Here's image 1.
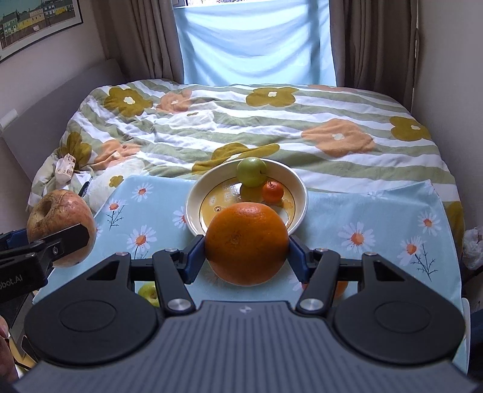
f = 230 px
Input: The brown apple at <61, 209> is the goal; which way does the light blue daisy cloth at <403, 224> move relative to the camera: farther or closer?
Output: closer
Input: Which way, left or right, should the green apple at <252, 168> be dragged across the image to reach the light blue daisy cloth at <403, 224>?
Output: right
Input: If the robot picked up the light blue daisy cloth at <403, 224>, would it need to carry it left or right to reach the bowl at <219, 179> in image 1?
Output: left
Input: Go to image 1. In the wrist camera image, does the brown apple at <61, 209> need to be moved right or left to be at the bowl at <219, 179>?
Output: right
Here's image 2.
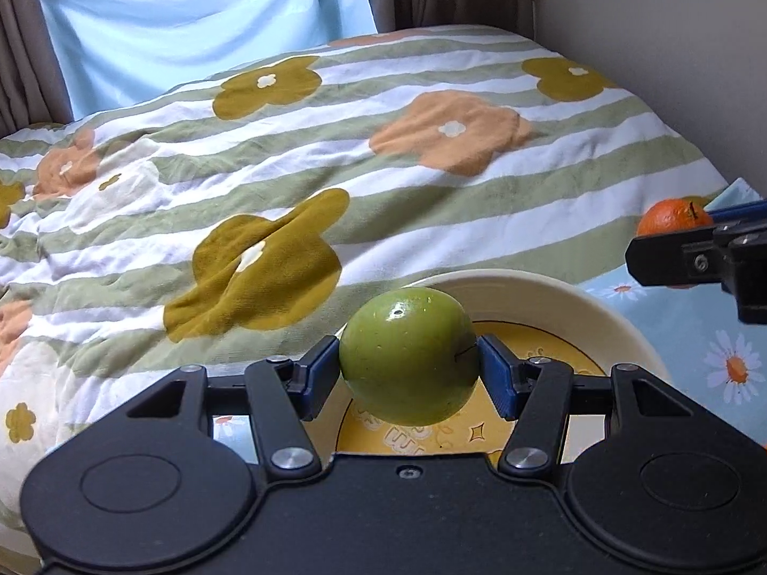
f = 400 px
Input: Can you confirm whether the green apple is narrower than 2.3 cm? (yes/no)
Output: no
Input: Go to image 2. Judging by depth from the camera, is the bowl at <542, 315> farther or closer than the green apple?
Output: farther
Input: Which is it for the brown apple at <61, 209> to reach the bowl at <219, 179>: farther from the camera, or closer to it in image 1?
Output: farther
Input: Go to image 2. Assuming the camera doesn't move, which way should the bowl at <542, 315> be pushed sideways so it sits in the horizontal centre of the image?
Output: left
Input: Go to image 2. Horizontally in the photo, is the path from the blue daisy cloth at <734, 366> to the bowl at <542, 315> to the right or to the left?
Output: left
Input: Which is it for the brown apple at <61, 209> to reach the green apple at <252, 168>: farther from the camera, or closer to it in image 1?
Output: farther
